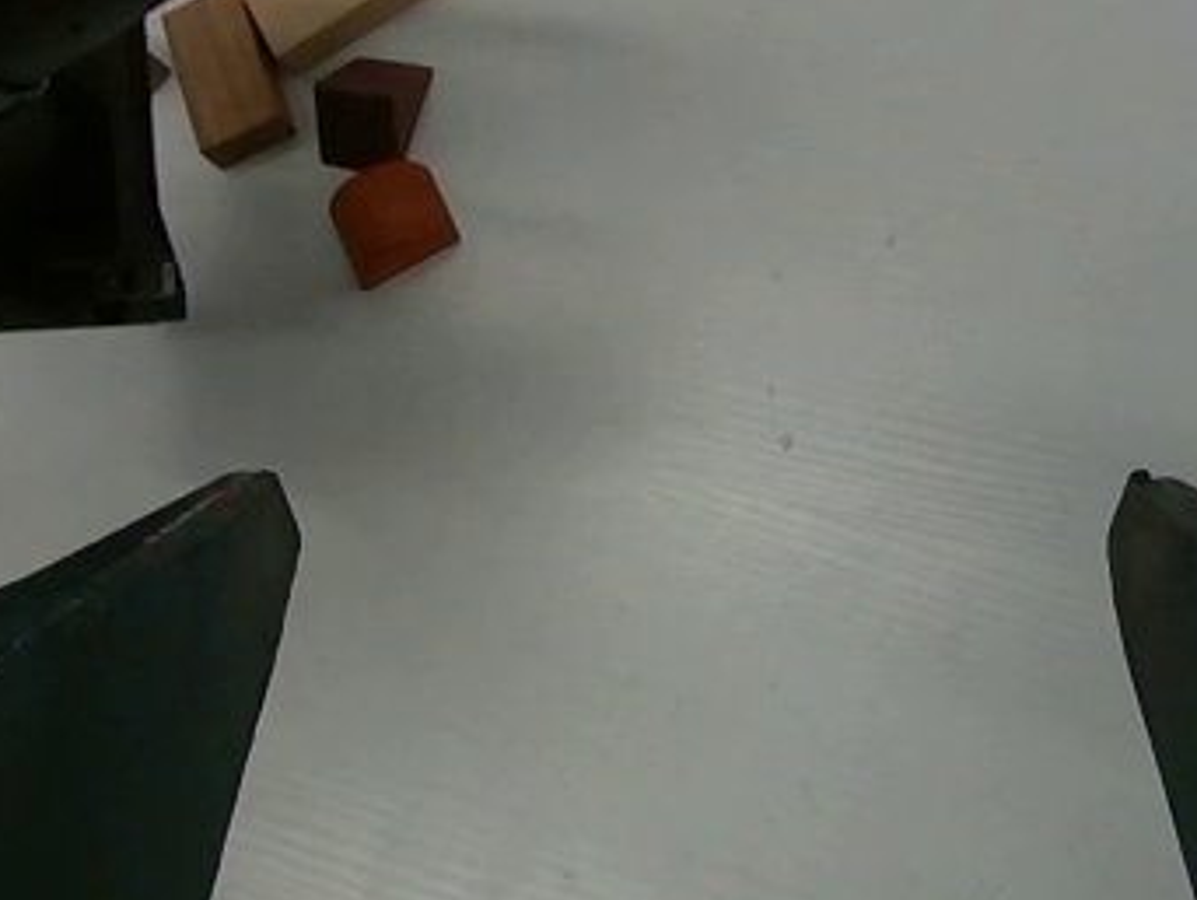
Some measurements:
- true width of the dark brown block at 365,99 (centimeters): 3
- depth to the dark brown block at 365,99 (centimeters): 44
